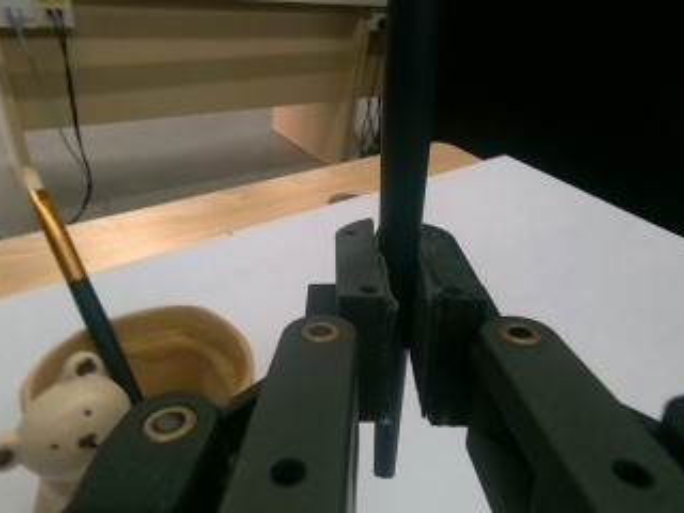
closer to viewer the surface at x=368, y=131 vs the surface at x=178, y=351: The surface at x=178, y=351.
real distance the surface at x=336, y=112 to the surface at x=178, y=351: 1832 mm.
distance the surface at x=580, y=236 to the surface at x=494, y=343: 432 mm.
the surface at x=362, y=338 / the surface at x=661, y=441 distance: 45 mm.
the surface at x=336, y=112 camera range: 1917 mm.
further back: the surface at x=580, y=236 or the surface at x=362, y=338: The surface at x=580, y=236.
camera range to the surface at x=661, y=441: 60 mm.
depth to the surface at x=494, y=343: 72 mm.
